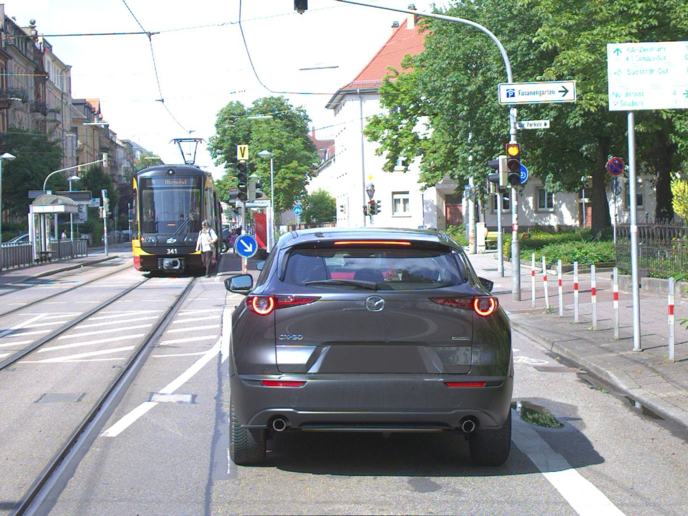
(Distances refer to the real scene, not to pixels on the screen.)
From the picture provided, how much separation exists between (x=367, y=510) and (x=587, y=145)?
4348 cm

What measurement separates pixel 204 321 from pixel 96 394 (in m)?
10.2

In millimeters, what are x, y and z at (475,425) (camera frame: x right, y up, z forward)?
(794, -1008, 8919)

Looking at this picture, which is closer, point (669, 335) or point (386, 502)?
point (386, 502)

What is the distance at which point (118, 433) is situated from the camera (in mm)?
10796

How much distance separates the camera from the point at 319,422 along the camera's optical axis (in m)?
8.71

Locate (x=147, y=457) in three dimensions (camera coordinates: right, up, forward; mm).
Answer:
(-1300, -1308, 9729)

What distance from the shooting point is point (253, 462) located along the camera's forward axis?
9.20 metres

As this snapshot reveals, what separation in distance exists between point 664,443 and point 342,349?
3.46 m

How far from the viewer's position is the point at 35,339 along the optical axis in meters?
20.4

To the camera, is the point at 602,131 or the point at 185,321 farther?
the point at 602,131

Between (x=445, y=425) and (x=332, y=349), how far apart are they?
81cm

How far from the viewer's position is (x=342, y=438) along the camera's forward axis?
8971 mm

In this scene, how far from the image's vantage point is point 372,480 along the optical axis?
29.6ft

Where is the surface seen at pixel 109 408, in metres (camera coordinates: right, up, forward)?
(-1.97, -1.26, 12.37)

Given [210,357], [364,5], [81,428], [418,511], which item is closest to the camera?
[418,511]

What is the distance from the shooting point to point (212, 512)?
8039mm

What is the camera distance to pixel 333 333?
8762 mm

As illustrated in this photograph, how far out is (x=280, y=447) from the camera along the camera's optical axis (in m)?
8.74

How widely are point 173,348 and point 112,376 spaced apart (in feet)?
11.4

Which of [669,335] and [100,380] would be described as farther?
[669,335]

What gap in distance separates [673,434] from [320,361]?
3.98 meters

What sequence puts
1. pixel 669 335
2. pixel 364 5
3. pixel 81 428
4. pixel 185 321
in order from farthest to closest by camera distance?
1. pixel 364 5
2. pixel 185 321
3. pixel 669 335
4. pixel 81 428
